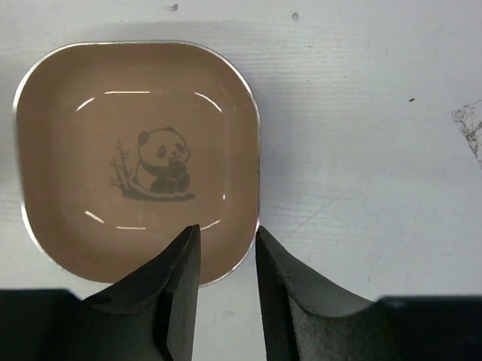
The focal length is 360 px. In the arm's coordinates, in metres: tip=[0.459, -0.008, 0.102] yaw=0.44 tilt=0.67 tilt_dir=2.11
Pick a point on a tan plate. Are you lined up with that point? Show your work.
Tan plate: at (138, 132)
Where the gripper would land if it went straight down: (237, 180)
Gap right in the picture ~ -0.065 m
Gap up in the picture ~ 0.031 m
Picture right, in the arm's axes = (cos(yaw), sin(yaw)) = (cos(0.44), sin(0.44)) = (0.905, 0.426)
Picture up, in the arm's axes = (-sin(yaw), cos(yaw)) = (-0.426, 0.905)
Move = gap right * picture right + gap up * picture up = -0.065 * (0.905, 0.426) + 0.031 * (-0.426, 0.905) = (-0.072, 0.000) m
Goal = tip + move = (0.459, -0.008) + (-0.072, 0.000) = (0.387, -0.008) m
Length of the move = sqrt((-0.072)**2 + 0.000**2) = 0.072 m
Lined up (within 0.02 m)? 0.072 >= 0.02, so no
